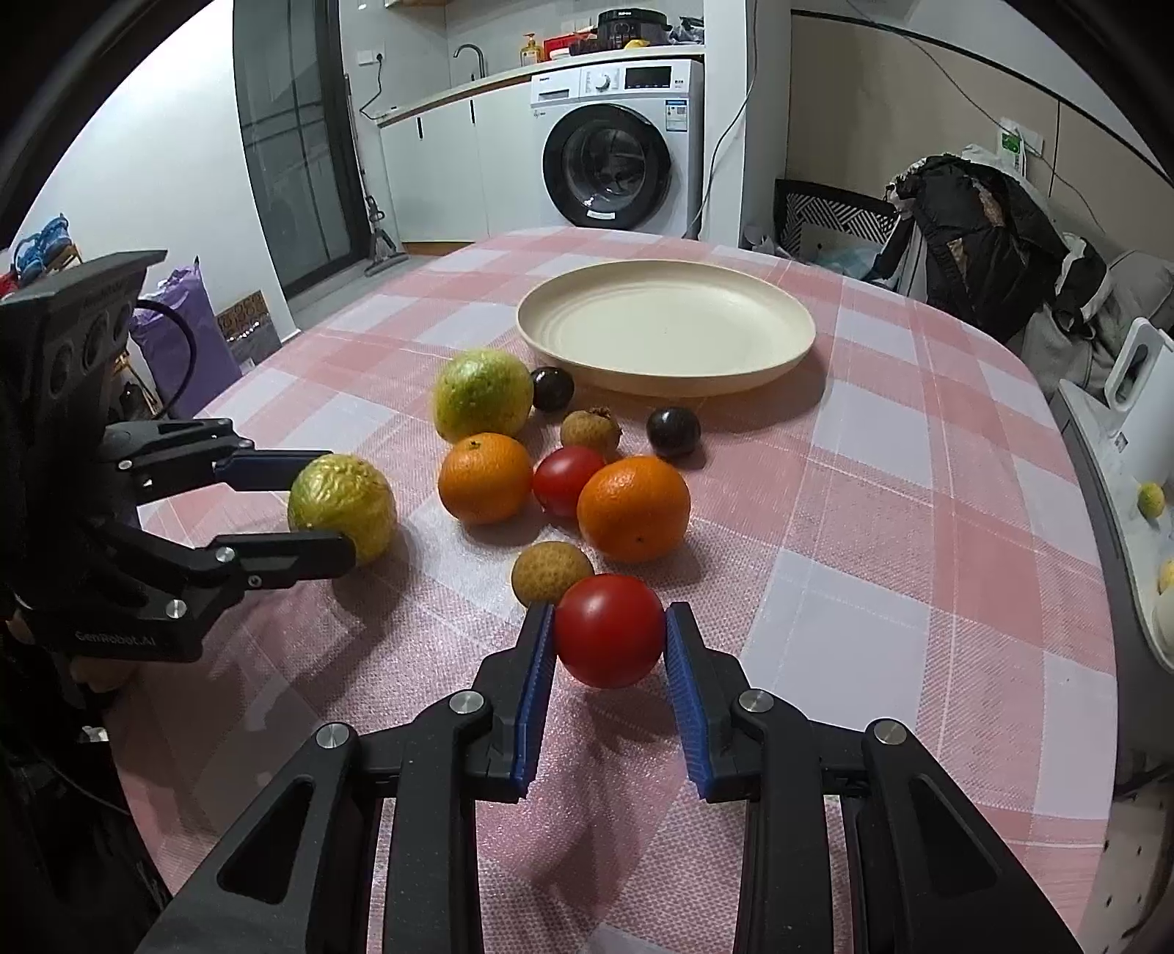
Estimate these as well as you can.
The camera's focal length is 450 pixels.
Of the red tomato at (609, 621) and the yellow-green fruit at (340, 492), the one nearer the lens is the red tomato.
The red tomato at (609, 621) is roughly 1 inch across.
Between the plate and the washing machine, the one more in the foreground is the plate.
The distance of the washing machine at (621, 130) from the plate at (646, 326) is about 49 inches.
